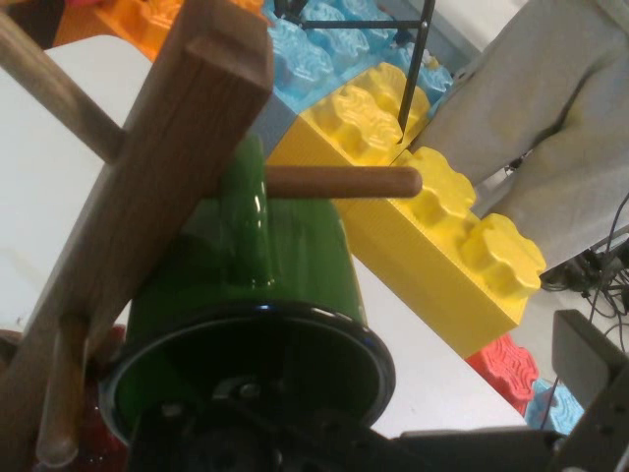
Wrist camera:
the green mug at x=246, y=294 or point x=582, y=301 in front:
the green mug at x=246, y=294
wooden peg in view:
Y
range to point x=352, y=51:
99.3 centimetres
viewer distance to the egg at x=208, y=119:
not in this picture
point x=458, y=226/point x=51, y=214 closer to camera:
point x=51, y=214
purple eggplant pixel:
not in the image
